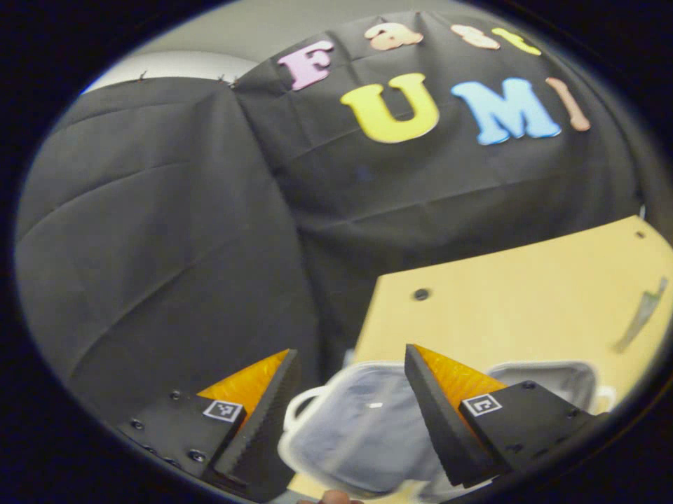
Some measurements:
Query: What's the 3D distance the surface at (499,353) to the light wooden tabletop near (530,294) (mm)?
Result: 212mm
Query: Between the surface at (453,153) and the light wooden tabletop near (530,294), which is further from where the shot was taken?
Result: The surface at (453,153)
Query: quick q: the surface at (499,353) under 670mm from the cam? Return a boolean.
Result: True
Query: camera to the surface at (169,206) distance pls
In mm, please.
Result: 617mm
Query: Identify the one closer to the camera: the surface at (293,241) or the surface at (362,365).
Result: The surface at (362,365)
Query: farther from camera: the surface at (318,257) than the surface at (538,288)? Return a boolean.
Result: True
